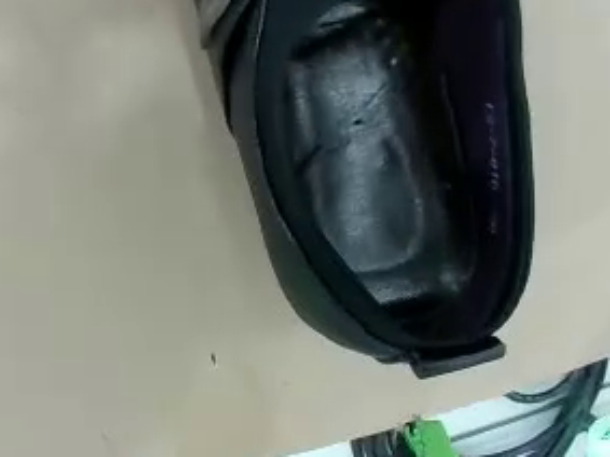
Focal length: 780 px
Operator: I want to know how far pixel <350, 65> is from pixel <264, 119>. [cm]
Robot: That's roughly 3.8 cm.
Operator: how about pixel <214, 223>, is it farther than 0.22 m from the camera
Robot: Yes
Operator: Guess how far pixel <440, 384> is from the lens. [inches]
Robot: Roughly 12.5 in.
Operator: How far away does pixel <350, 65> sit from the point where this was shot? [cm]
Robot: Depth: 21.2 cm.
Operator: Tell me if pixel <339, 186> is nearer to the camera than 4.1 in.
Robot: No
